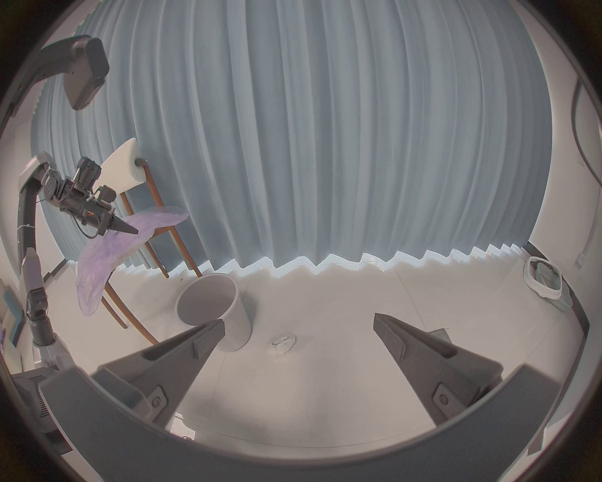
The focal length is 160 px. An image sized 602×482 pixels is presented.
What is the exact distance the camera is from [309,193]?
0.667 metres

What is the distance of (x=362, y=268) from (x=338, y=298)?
0.788ft

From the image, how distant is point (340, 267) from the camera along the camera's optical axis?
846 millimetres

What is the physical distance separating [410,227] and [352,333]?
1.926 ft

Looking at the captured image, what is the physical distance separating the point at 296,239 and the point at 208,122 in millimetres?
661

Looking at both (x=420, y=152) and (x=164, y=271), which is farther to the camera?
(x=164, y=271)

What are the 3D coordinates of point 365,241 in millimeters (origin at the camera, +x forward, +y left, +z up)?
(797, -334, -1)

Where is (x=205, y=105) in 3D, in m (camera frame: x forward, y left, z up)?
(0.459, 0.366, 0.524)

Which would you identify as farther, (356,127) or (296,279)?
(296,279)

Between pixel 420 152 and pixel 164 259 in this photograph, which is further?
pixel 164 259

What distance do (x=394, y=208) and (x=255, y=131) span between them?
678mm

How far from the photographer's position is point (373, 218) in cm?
71.9

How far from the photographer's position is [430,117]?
436 mm

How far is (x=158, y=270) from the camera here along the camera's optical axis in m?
0.837

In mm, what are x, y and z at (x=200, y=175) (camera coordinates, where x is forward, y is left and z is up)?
(648, 463, 303)

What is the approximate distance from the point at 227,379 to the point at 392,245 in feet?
3.043

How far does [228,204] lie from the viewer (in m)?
0.706

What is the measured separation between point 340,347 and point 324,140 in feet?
2.461

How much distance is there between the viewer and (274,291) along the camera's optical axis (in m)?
0.738

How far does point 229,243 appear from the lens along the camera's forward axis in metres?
0.853

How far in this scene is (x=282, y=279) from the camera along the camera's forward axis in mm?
806
